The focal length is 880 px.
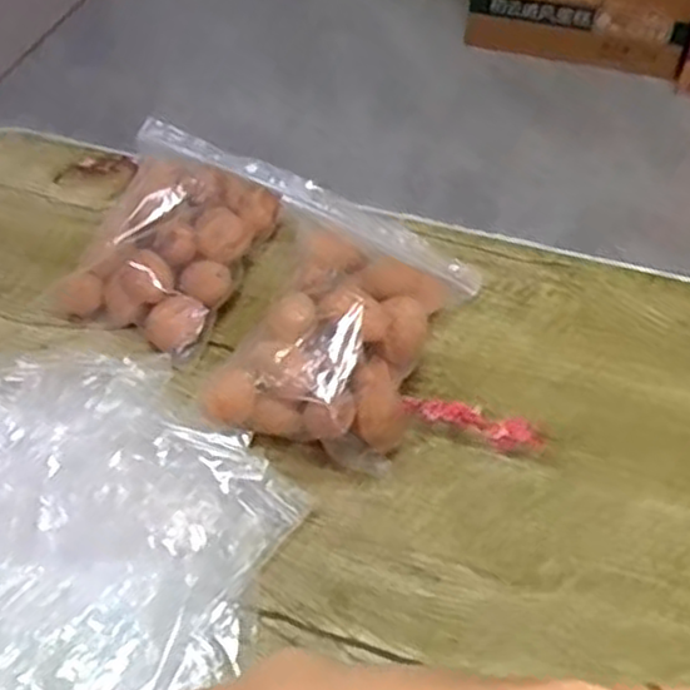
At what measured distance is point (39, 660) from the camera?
449mm

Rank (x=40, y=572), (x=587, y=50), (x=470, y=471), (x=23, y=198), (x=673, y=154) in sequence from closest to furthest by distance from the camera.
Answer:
(x=40, y=572) → (x=470, y=471) → (x=23, y=198) → (x=673, y=154) → (x=587, y=50)

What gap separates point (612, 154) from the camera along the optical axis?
1647 mm

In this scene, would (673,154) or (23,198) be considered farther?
(673,154)

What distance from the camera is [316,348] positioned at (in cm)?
51.3

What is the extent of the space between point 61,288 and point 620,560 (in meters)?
0.38

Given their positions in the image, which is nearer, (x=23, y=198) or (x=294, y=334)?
(x=294, y=334)

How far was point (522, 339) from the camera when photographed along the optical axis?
597 mm

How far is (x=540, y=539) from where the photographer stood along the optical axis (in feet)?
1.66

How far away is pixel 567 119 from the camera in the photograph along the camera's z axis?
1.69m

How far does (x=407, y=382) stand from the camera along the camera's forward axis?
568mm

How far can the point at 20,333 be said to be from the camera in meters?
0.59

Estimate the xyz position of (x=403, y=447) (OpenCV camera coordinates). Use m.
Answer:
(0.034, 0.061, 0.541)

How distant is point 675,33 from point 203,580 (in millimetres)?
1621

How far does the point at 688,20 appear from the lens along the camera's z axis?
67.46 inches

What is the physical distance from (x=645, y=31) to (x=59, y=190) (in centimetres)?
143.9

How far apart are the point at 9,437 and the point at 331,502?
193 mm

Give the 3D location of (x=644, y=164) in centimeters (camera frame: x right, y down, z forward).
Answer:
(53.7, -32.8, 163.6)

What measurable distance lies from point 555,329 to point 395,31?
59.59 inches

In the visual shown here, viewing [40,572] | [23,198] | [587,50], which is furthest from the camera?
[587,50]

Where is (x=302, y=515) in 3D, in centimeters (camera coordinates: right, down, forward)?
(-2.5, 9.5, 50.5)

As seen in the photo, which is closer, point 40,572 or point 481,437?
point 40,572

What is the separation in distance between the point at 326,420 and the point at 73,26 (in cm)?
182.6
